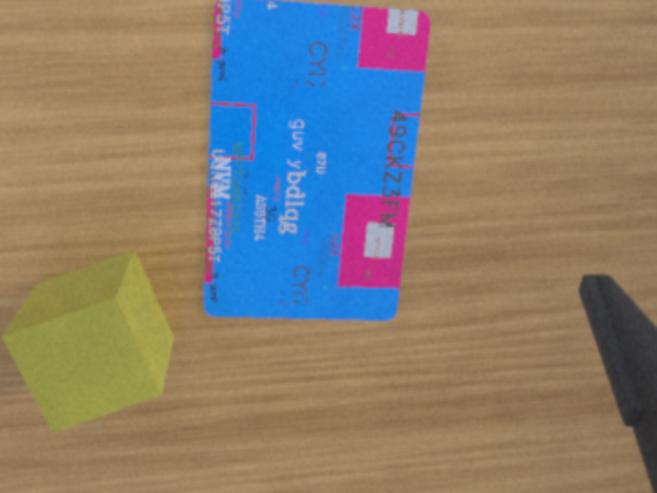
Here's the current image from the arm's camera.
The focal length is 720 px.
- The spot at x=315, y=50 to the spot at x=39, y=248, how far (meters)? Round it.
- 0.09 m
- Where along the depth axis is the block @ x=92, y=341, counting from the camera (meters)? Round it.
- 0.17 m
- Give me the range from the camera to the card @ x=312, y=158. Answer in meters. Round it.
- 0.19 m
